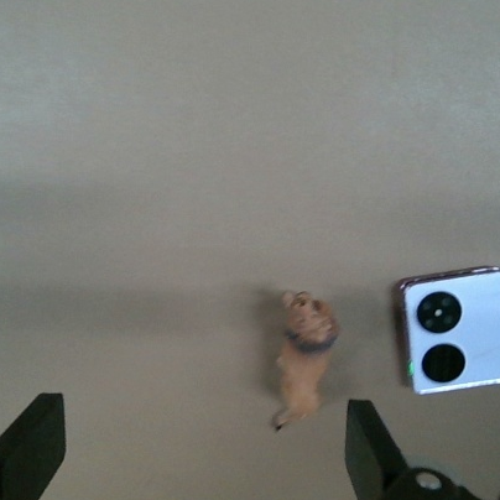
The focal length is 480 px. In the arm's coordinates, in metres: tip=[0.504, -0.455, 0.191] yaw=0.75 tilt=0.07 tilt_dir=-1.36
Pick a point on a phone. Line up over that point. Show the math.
Phone: at (457, 327)
Going straight down, the gripper lands at: (232, 290)
Gap right in the picture: about 0.165 m
Gap up in the picture: about -0.028 m
Picture right, in the arm's axes = (cos(yaw), sin(yaw)) = (cos(0.75), sin(0.75)) = (0.732, 0.682)
Picture up, in the arm's axes = (-sin(yaw), cos(yaw)) = (-0.682, 0.732)
Move = gap right * picture right + gap up * picture up = 0.165 * (0.732, 0.682) + (-0.028) * (-0.682, 0.732) = (0.140, 0.092) m
Goal = tip + move = (0.504, -0.455) + (0.140, 0.092) = (0.644, -0.363) m
Distance to move = sqrt(0.140^2 + 0.092^2) = 0.168 m
Already lined up (within 0.02 m)? 0.168 >= 0.02, so no
